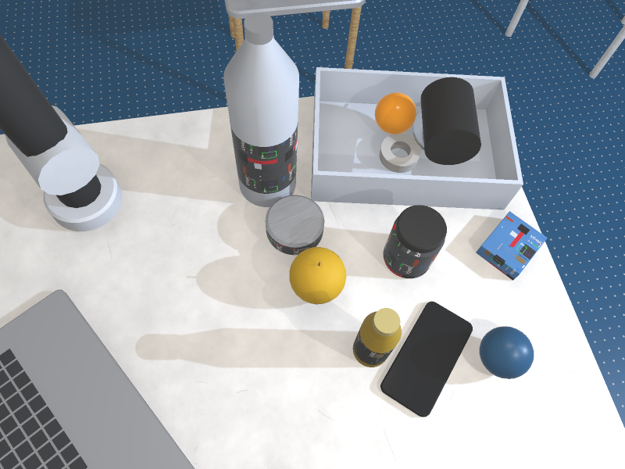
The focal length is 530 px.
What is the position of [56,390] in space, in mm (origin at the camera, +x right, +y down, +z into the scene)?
(-320, 195, 667)

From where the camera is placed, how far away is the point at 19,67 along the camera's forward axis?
549mm

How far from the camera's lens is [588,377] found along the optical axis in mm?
717

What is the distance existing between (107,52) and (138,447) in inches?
73.38

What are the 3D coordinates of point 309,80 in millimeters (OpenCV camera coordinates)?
(-11, -603, 2094)

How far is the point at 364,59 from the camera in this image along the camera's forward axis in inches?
84.89

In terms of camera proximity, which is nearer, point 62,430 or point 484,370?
point 62,430

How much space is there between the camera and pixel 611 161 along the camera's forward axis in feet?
6.519

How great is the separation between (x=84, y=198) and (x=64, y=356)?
21.5cm

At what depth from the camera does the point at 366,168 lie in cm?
84.6

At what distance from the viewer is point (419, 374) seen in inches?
27.54

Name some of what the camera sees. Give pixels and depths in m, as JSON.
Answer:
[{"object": "box", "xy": [511, 245], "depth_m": 0.770}, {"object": "bottle", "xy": [263, 113], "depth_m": 0.613}, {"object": "ball", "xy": [506, 352], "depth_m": 0.661}, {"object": "mug", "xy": [450, 121], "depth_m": 0.714}]

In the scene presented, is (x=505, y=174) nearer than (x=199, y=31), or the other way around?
(x=505, y=174)

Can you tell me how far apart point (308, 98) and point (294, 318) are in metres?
0.389

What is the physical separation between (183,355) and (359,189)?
1.110 ft

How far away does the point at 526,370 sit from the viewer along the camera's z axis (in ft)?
2.196

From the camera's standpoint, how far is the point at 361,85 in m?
0.865

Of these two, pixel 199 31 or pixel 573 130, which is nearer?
pixel 573 130
